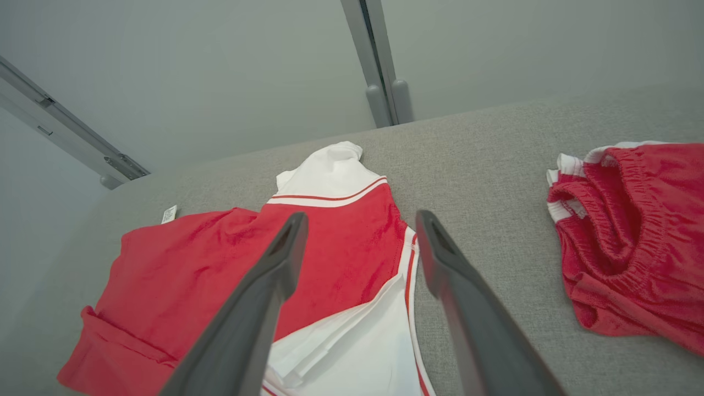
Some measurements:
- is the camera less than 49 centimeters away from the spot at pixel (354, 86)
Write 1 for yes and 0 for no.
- 0
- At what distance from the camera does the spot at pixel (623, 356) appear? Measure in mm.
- about 175 millimeters
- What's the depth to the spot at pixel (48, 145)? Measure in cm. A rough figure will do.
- about 78 centimeters
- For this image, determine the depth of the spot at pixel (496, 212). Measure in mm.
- about 263 millimeters
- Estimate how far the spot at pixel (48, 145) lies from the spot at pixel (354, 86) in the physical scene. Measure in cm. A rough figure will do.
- about 94 centimeters
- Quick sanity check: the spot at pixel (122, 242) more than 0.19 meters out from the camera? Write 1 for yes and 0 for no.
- 1
